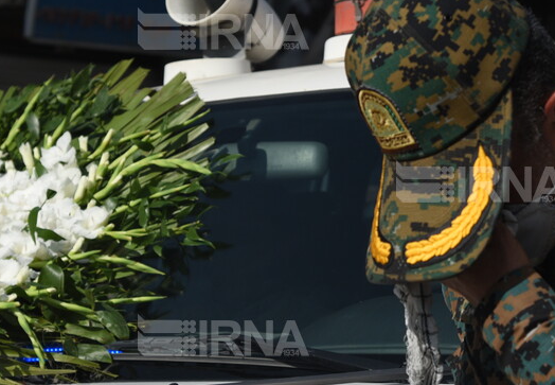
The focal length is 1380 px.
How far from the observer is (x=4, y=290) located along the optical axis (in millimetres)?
2746

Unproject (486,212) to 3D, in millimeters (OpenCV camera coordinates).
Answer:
(230, 23, 1537)

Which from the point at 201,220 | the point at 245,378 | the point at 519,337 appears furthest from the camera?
the point at 201,220

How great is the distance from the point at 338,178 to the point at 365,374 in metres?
0.60

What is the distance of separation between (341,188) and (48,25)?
9.32m

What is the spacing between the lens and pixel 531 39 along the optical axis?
1.63 m

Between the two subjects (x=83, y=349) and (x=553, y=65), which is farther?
(x=83, y=349)

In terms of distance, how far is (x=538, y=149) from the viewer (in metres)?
1.65

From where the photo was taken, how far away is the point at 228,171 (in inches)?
120

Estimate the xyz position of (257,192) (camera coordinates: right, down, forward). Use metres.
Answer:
(-0.04, 0.00, 3.00)

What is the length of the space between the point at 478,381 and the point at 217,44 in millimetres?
2083

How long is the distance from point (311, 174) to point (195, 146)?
305 millimetres

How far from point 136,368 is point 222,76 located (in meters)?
1.13

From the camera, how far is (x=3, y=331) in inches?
106

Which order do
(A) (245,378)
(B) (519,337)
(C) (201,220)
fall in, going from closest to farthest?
(B) (519,337), (A) (245,378), (C) (201,220)

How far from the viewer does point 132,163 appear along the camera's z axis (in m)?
3.03

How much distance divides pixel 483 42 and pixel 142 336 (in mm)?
1326

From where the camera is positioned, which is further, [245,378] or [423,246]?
[245,378]

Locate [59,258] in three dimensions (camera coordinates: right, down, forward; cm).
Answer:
(-45, 13, 281)

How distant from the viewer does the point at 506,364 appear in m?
1.55

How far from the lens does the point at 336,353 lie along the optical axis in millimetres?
2609

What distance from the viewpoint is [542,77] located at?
1.64 metres

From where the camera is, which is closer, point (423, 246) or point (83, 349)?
point (423, 246)
